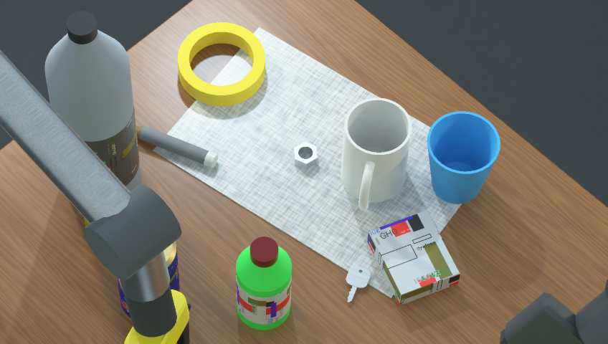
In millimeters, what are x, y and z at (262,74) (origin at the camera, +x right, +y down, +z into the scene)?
(-48, -114, 2259)

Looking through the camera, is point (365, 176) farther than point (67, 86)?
Yes

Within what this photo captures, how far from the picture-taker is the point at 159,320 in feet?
5.760

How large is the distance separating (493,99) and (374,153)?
3.522 feet

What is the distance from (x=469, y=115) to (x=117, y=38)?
116.1cm

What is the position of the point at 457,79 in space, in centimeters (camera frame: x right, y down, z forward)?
(25.2, -15.2, 316.7)

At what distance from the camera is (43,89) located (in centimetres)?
313.9

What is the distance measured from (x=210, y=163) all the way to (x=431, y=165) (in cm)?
25.3

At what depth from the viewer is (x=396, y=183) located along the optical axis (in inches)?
85.60

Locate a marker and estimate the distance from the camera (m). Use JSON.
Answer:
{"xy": [177, 145], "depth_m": 2.208}

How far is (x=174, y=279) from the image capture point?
205.8cm

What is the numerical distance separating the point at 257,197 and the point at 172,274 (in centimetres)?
19.3

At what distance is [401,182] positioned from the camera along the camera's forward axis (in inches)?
86.23

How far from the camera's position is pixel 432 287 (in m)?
2.124

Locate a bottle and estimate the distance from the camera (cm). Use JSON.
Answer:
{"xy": [96, 94], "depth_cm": 197.9}

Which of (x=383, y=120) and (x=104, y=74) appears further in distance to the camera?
(x=383, y=120)

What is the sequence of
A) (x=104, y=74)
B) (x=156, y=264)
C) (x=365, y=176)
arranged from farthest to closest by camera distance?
(x=365, y=176)
(x=104, y=74)
(x=156, y=264)

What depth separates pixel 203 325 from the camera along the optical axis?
211.4 cm

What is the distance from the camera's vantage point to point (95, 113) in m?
2.002
